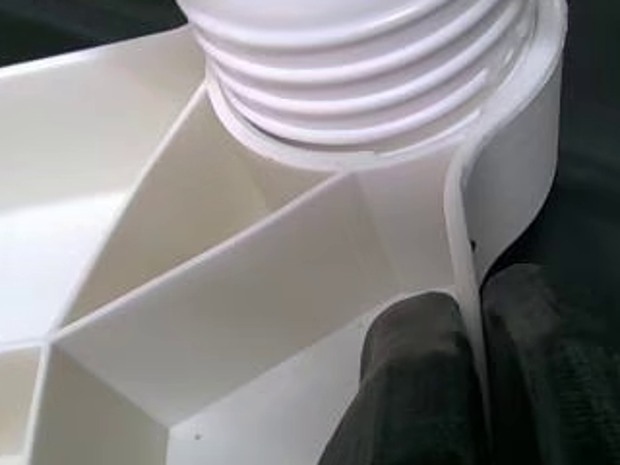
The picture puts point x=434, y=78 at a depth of 101 mm.
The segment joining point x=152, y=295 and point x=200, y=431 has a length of 27 mm.
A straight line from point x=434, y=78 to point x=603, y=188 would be 58 mm long.
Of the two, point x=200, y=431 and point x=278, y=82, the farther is point x=200, y=431.
